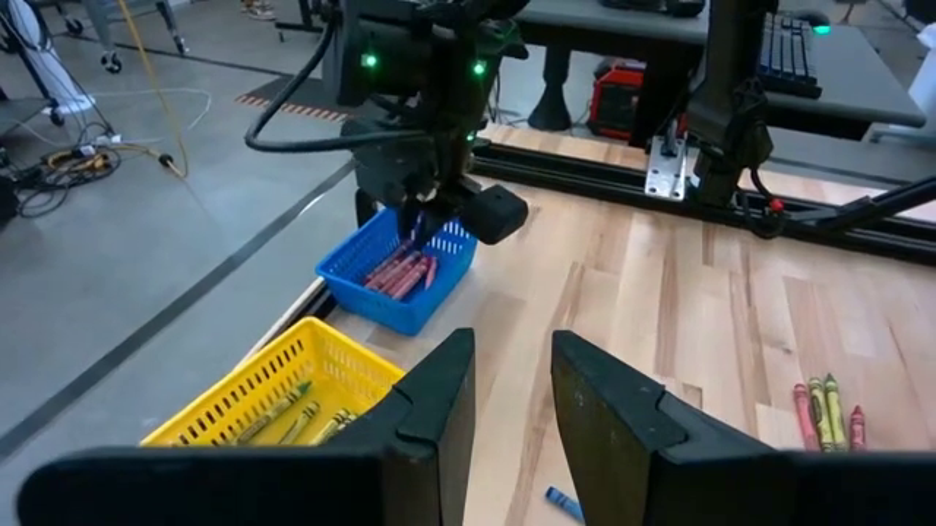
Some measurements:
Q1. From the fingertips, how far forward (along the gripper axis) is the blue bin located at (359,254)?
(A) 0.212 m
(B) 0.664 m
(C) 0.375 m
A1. C

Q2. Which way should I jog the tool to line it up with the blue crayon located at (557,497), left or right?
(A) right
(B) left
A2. A

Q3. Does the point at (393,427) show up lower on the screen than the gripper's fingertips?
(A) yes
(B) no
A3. A

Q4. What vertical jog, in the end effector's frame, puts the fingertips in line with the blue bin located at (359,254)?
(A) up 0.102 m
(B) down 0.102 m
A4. B

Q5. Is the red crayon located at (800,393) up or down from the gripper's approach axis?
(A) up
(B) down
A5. B

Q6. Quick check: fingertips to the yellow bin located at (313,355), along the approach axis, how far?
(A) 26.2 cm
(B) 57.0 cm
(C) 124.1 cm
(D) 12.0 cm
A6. A

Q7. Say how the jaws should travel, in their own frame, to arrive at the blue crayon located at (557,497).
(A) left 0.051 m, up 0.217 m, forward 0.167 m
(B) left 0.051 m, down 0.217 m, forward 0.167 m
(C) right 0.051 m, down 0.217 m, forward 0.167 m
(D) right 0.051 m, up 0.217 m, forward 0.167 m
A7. C

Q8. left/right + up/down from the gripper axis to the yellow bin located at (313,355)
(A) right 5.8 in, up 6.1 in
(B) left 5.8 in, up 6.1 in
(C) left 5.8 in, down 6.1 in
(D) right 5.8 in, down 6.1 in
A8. C

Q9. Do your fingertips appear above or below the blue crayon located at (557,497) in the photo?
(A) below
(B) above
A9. B

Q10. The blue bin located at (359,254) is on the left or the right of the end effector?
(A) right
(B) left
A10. B

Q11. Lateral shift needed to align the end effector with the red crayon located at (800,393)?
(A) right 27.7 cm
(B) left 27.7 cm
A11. A

